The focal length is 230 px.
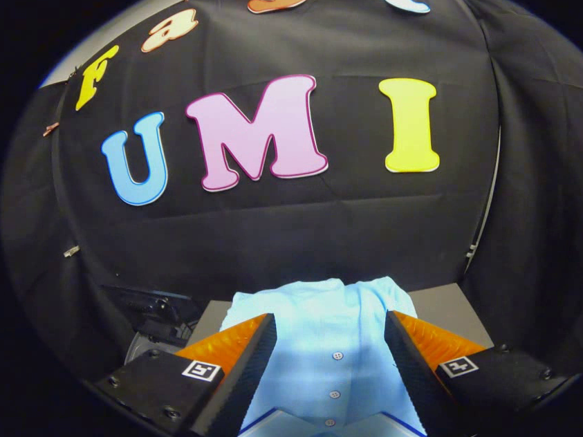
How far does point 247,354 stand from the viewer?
0.095 metres

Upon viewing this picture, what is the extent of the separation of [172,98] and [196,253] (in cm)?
55.9

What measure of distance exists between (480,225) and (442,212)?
0.647ft

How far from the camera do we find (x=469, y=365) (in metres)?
0.049

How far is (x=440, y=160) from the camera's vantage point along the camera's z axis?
1.629 ft

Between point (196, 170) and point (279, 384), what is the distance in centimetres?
60.5

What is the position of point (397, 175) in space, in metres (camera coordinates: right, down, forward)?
(0.269, -0.129, 0.530)

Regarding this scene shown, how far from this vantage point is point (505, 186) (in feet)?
1.498

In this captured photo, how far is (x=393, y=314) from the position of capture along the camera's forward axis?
128 millimetres

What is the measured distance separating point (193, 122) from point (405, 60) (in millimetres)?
593

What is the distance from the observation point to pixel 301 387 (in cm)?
14.4

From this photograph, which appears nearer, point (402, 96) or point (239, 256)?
point (402, 96)

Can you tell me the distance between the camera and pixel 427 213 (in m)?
0.566

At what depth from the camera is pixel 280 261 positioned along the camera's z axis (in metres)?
0.679

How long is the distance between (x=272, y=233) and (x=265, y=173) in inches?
7.64

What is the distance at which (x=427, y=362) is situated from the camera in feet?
0.223

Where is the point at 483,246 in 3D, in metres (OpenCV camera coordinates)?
(0.664, 0.114, 0.578)

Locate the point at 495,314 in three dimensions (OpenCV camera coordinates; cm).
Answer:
(71.3, 40.7, 49.2)

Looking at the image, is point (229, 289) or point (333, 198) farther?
point (229, 289)

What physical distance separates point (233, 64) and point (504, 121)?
809 millimetres

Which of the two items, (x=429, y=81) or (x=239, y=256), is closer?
(x=429, y=81)
